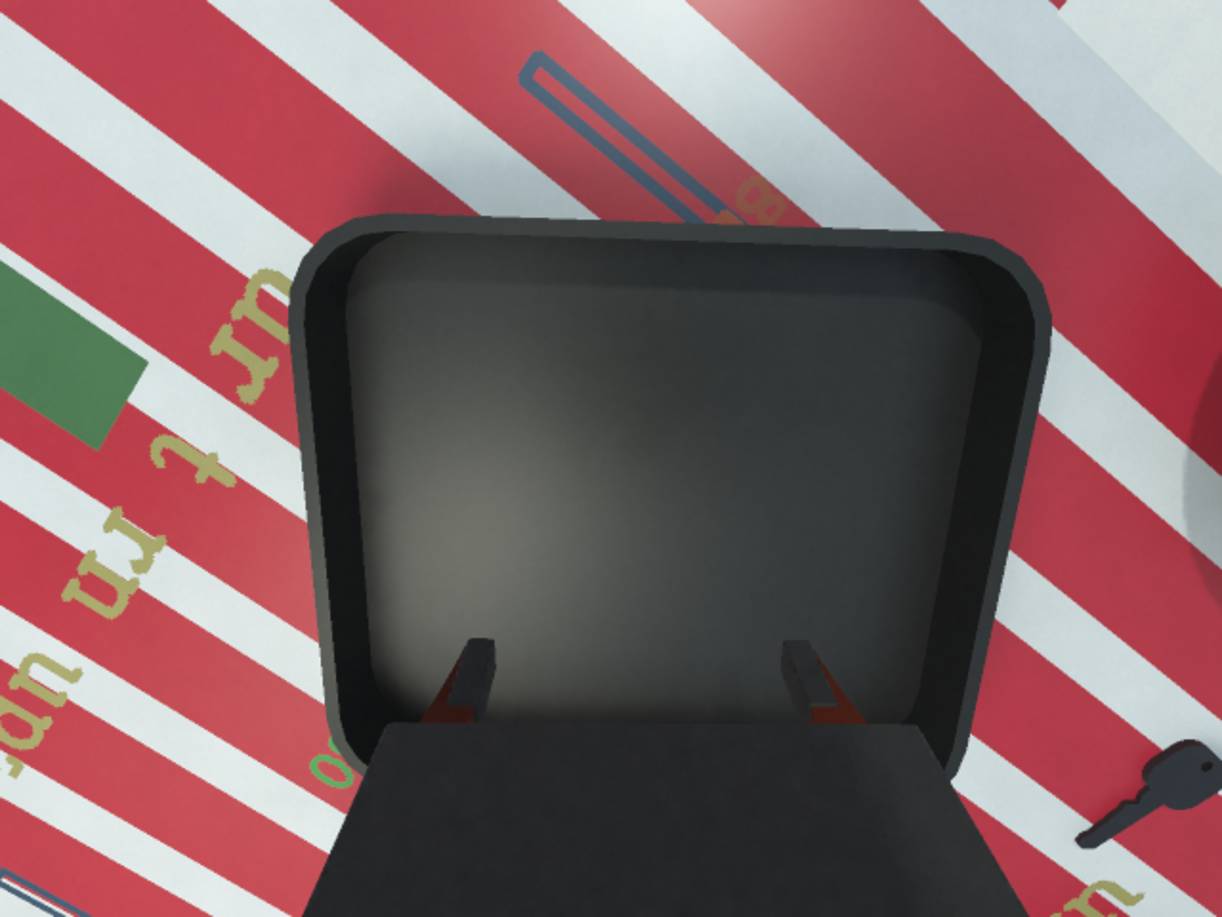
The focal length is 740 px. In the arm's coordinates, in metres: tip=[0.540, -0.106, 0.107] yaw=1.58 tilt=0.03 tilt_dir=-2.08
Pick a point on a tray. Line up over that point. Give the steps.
Tray: pixel (659, 465)
Where the gripper would land: (637, 518)
Gap right in the picture ≈ 0.007 m
Gap up in the picture ≈ 0.018 m
Picture right, in the arm's axes = (cos(yaw), sin(yaw)) = (cos(1.58), sin(1.58)) = (-0.009, 1.000)
Picture up, in the arm's axes = (-sin(yaw), cos(yaw)) = (-1.000, -0.009)
Move = gap right × picture right + gap up × picture up = 0.007 × (-0.009, 1.000) + 0.018 × (-1.000, -0.009) = (-0.018, 0.007) m
Target = tip + move = (0.540, -0.106) + (-0.018, 0.007) = (0.522, -0.099) m
Length of the move = √((-0.018)² + 0.007²) = 0.019 m
Lined up already (within 0.02 m)? 0.019 < 0.02, so yes
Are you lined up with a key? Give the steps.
Key: pixel (1167, 786)
Where the gripper would land: (637, 518)
Gap right in the picture ≈ 0.181 m
Gap up in the picture ≈ -0.095 m
Picture right, in the arm's axes = (cos(yaw), sin(yaw)) = (cos(1.58), sin(1.58)) = (-0.009, 1.000)
Picture up, in the arm's axes = (-sin(yaw), cos(yaw)) = (-1.000, -0.009)
Move = gap right × picture right + gap up × picture up = 0.181 × (-0.009, 1.000) + (-0.095) × (-1.000, -0.009) = (0.093, 0.182) m
Target = tip + move = (0.540, -0.106) + (0.093, 0.182) = (0.633, 0.076) m
Length of the move = √(0.093² + 0.182²) = 0.204 m
Lined up (within 0.02 m)? 0.204 ≥ 0.02, so no
